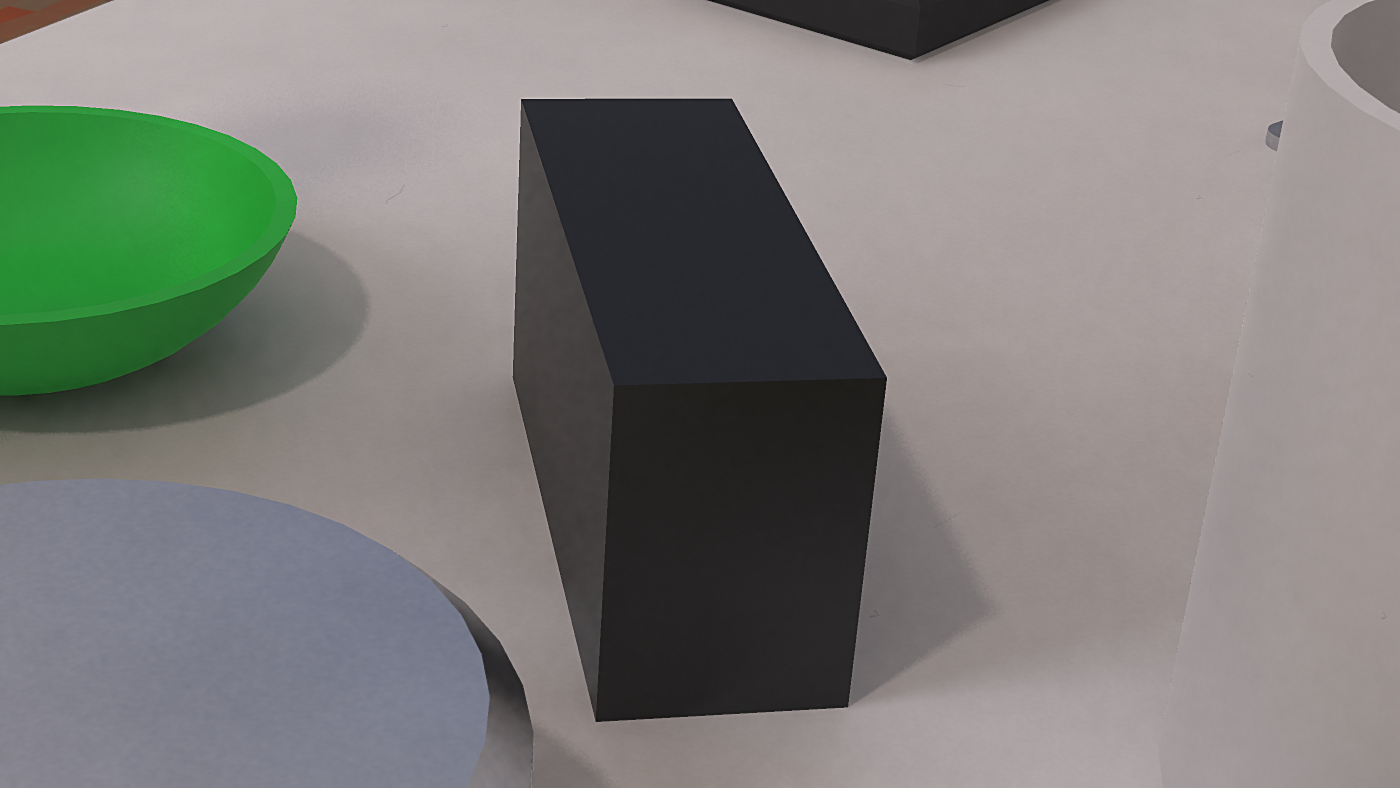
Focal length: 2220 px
Checking: how far is the surface at (240, 450) from my camera right now (cm)?
about 30.3 centimetres
how far between the block at (690, 411) and the surface at (582, 112)
Use cm.
about 8.0 centimetres
Is the surface at (50, 192) farther from the camera than the block at (690, 411)? (Y/N)
Y
